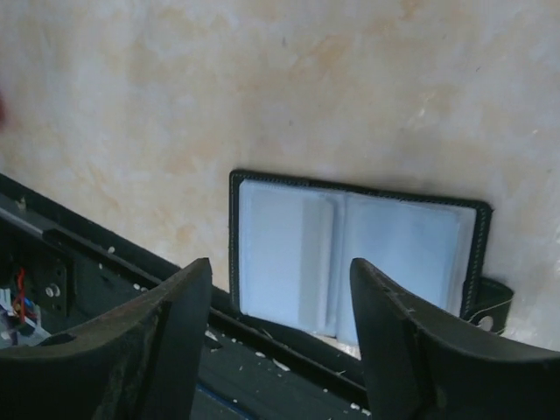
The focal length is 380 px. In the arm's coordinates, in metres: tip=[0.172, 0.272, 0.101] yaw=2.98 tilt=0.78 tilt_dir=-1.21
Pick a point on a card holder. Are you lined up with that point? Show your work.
Card holder: pixel (307, 223)
Going straight down, the gripper lands at: (344, 221)
Gap right in the image ≈ -0.024 m
Gap up in the image ≈ -0.004 m
Image right, in the arm's axes = (cos(yaw), sin(yaw)) = (cos(2.98), sin(2.98)) = (-0.987, 0.161)
Image up, in the arm's axes = (-sin(yaw), cos(yaw)) = (-0.161, -0.987)
Move = gap right × image right + gap up × image up = -0.024 × (-0.987, 0.161) + (-0.004) × (-0.161, -0.987) = (0.024, 0.000) m
Goal = tip + move = (0.172, 0.272) + (0.024, 0.000) = (0.196, 0.272) m
Length of the move = √(0.024² + 0.000²) = 0.024 m
Lined up (within 0.02 m)? 0.024 ≥ 0.02, so no
